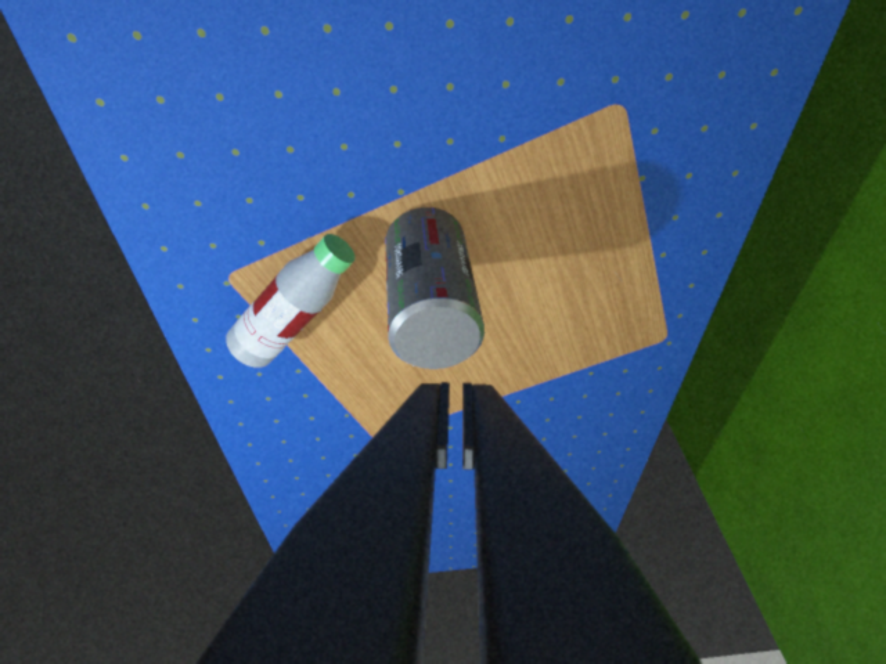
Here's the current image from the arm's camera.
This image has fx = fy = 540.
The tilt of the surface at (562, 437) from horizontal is 0 degrees.
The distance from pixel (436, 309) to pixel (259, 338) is 18.4 cm.
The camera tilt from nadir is 44 degrees.
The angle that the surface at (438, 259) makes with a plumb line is 0 degrees.
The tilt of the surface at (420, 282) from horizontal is 90 degrees.
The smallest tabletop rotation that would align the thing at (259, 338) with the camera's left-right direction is 47 degrees.
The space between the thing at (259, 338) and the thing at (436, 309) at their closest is 2.4 cm.
